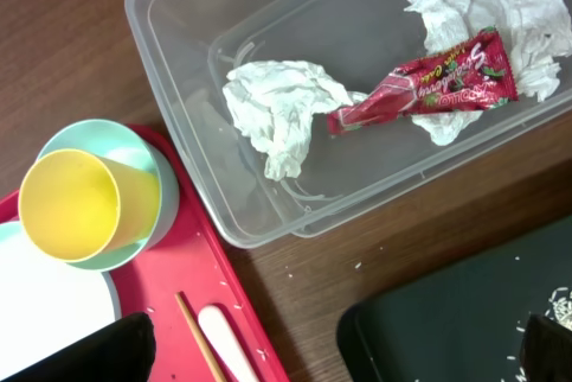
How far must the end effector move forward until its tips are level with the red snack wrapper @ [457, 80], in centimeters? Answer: Approximately 20.9 cm.
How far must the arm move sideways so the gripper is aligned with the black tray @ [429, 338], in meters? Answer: Right 0.070 m.
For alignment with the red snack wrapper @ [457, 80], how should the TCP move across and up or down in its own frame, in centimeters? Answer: Right 8.4 cm; up 3.0 cm.
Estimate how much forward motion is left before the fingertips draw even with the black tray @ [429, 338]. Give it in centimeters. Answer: Approximately 15.3 cm.
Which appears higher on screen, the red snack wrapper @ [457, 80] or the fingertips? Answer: The red snack wrapper @ [457, 80].
